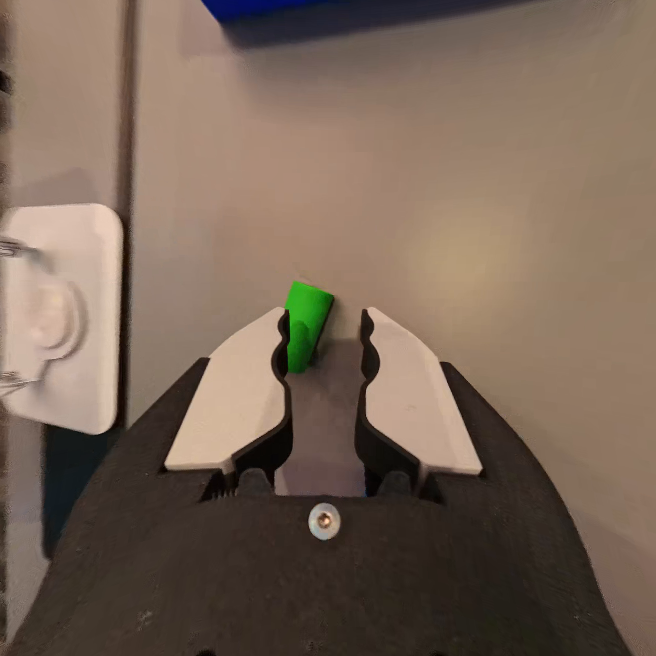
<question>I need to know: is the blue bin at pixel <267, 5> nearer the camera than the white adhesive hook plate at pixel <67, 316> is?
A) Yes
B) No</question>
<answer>A</answer>
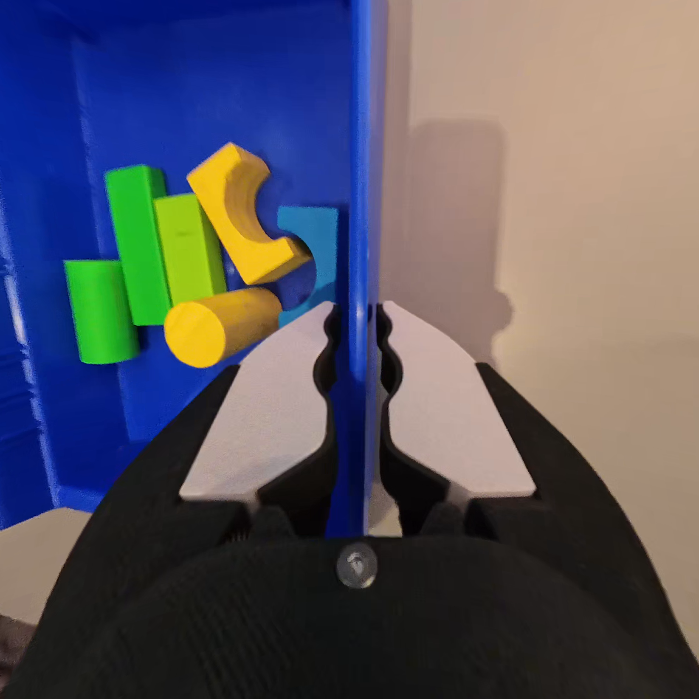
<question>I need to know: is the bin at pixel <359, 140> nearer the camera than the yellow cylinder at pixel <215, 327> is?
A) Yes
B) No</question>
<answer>A</answer>
